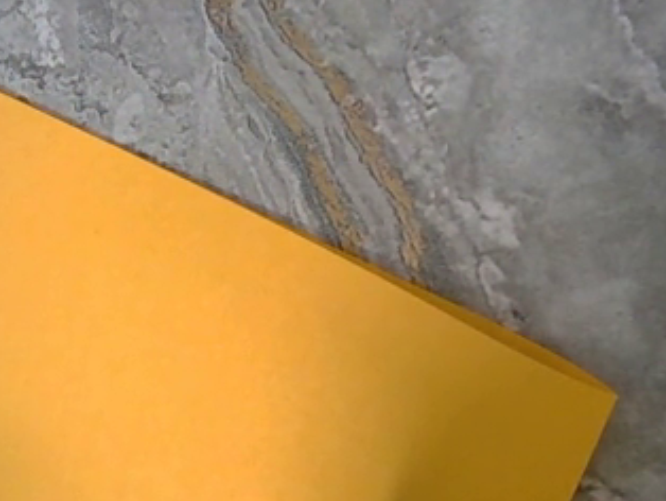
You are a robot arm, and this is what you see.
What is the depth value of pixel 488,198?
8.5 centimeters
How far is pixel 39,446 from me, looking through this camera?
11.3 centimeters
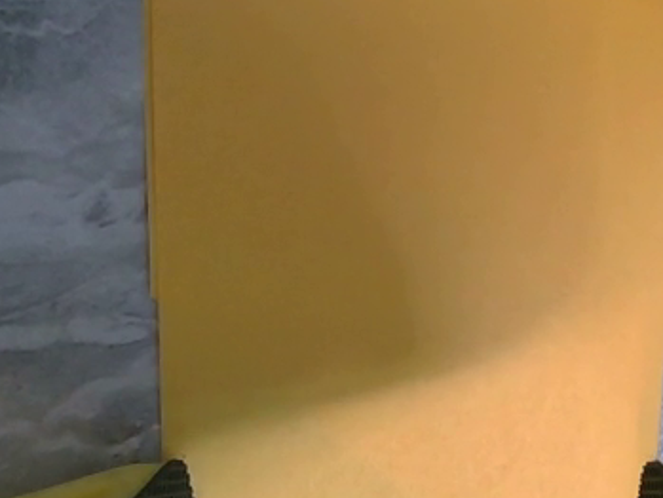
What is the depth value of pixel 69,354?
8.6 centimeters
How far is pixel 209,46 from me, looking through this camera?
8.4 centimeters
